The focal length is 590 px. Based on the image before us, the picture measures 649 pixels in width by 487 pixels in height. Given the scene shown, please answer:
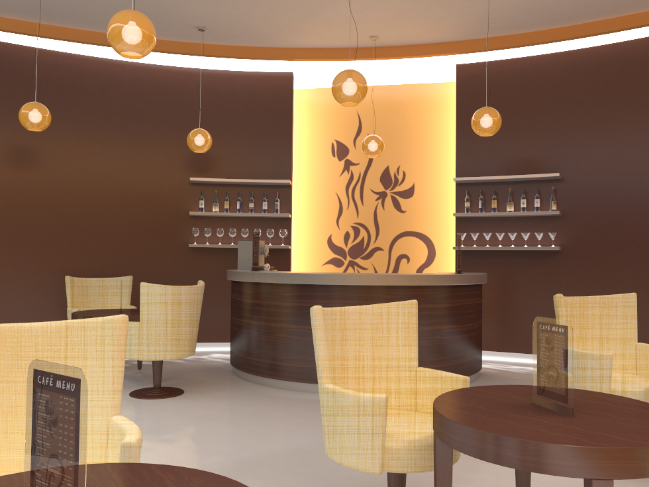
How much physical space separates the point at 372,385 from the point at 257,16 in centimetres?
510

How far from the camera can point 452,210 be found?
8.35 m

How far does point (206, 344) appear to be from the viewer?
7977 mm

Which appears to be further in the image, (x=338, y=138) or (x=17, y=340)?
(x=338, y=138)

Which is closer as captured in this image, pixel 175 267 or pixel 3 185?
pixel 3 185

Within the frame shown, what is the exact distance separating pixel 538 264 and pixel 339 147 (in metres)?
3.30

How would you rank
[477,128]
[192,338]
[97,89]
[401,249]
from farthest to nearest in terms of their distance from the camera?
[401,249] → [97,89] → [477,128] → [192,338]

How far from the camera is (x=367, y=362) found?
9.84 feet

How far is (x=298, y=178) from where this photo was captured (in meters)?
8.81

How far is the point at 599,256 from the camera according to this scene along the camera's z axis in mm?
6858

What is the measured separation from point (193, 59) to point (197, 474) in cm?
720

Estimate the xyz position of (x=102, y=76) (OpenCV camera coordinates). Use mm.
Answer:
(-2865, -2152, 7578)

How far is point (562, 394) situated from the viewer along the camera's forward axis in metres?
2.10

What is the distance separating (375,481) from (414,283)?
93.5 inches

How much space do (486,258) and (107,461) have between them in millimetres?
6164

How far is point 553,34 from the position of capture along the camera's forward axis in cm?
694

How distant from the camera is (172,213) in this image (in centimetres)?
783

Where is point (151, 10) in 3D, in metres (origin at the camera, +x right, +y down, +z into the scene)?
(-1.94, -2.61, 6.60)

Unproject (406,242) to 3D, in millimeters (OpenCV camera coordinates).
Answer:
(1189, -19, 8464)

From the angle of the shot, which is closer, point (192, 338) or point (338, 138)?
point (192, 338)

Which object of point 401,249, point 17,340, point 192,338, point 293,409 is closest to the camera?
point 17,340

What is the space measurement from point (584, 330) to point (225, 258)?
16.3ft

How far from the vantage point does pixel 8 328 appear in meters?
2.05
